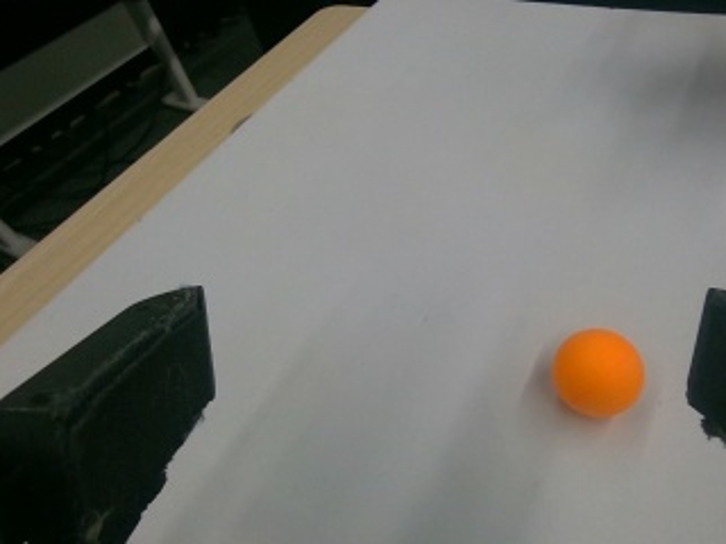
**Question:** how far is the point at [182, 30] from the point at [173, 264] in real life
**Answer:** 84.1 inches

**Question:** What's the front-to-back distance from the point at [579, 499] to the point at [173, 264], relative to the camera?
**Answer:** 5.9 inches

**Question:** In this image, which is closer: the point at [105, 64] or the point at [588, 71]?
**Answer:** The point at [588, 71]

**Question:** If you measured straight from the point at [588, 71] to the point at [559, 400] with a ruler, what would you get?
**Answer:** 12.0 inches

